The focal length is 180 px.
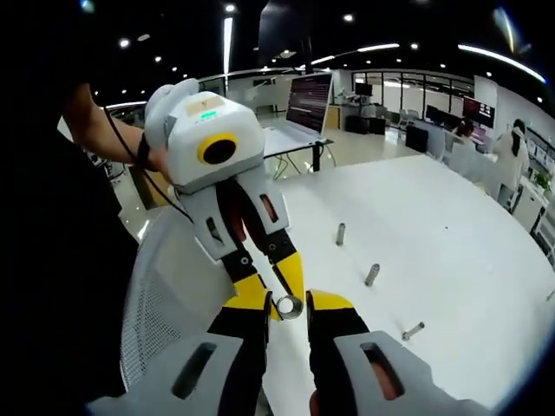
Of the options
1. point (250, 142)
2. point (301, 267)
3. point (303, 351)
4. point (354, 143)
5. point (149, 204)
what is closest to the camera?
point (250, 142)

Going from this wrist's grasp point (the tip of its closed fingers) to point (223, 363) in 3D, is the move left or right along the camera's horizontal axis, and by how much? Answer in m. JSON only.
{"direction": "left", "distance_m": 0.024}

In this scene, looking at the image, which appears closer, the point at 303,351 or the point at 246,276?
the point at 246,276

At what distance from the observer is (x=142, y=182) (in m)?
1.779

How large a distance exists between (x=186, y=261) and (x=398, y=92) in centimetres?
651.1

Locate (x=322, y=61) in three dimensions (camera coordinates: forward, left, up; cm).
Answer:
(468.0, -128.2, 517.1)

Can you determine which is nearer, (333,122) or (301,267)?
(301,267)

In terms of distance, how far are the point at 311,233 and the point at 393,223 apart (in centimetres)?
23.1

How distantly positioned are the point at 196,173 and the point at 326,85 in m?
0.571

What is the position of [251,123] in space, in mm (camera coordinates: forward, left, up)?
(107, 22, 57)

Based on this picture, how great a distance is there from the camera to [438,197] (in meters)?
0.520

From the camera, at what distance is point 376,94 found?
4.501 metres

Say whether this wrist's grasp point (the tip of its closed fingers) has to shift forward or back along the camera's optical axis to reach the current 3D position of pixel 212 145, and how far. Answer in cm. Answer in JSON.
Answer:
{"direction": "back", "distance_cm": 2.7}

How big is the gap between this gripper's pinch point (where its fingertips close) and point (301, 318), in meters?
0.187

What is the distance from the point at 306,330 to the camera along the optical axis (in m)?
0.251

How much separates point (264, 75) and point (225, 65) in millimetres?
1382

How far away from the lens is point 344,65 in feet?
14.771

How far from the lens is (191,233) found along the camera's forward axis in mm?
330

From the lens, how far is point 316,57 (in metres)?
4.365

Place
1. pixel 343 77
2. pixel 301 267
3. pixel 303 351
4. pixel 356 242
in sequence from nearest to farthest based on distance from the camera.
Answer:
pixel 301 267 < pixel 303 351 < pixel 356 242 < pixel 343 77

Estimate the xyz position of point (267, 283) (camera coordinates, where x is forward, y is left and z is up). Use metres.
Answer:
(0.332, 0.033, -0.138)

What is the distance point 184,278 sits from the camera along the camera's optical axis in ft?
0.895

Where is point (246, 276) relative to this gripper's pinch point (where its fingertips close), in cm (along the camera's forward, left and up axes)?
(0.6, 3.3, 1.3)

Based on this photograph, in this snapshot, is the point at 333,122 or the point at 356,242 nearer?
the point at 356,242

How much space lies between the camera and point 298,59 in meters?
4.514

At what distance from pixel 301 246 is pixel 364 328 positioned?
1.128 feet

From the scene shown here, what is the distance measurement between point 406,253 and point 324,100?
20.06 inches
